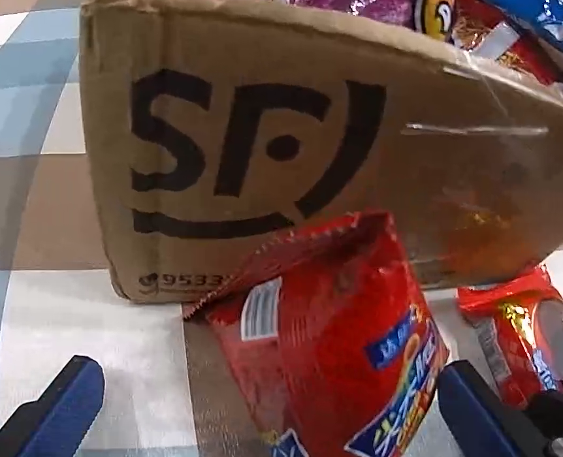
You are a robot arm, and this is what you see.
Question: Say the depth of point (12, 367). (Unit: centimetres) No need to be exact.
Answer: I'd say 11 centimetres.

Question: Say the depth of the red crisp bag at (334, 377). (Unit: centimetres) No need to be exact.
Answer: I'd say 8 centimetres.

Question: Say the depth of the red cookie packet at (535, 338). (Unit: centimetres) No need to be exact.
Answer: I'd say 13 centimetres.

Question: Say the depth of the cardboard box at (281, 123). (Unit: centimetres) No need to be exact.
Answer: I'd say 8 centimetres.

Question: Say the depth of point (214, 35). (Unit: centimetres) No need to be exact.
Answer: I'd say 6 centimetres.

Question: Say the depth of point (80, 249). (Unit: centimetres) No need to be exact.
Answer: I'd say 14 centimetres.

